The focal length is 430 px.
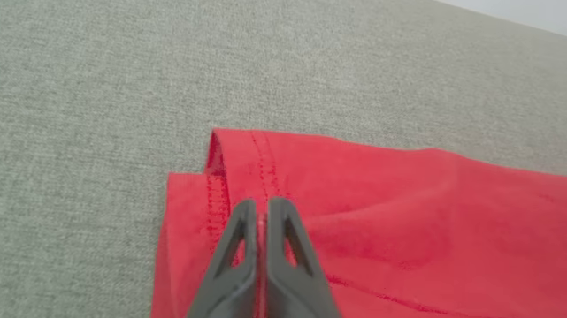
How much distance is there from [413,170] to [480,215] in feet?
0.108

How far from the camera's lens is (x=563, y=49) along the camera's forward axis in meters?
0.402

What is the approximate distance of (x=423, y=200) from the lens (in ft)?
0.549

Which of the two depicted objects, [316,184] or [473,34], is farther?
[473,34]

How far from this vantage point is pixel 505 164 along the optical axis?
0.228 metres

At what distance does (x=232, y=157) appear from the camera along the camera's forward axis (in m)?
0.155

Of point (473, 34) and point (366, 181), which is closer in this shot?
point (366, 181)

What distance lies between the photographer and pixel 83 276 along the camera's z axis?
0.128 metres

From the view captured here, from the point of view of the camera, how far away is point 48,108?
167 mm

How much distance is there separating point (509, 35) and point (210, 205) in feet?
1.118

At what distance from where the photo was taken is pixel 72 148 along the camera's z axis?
158 mm

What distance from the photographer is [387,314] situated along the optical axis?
0.135 metres

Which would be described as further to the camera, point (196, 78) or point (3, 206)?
point (196, 78)

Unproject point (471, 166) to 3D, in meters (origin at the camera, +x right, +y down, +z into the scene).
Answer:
(0.085, 0.004, 0.199)

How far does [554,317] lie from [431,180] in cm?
6.8

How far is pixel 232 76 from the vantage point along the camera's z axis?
213mm

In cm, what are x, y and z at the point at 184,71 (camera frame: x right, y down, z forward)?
(-4.7, -4.1, 20.5)

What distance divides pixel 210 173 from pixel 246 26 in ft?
0.393

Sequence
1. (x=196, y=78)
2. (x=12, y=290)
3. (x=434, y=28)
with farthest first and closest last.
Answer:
1. (x=434, y=28)
2. (x=196, y=78)
3. (x=12, y=290)

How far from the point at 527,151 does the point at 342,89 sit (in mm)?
109

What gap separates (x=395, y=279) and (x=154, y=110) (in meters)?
0.118

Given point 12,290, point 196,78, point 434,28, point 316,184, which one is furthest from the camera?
point 434,28

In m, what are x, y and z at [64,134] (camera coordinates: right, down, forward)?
(-0.084, -0.010, 0.161)
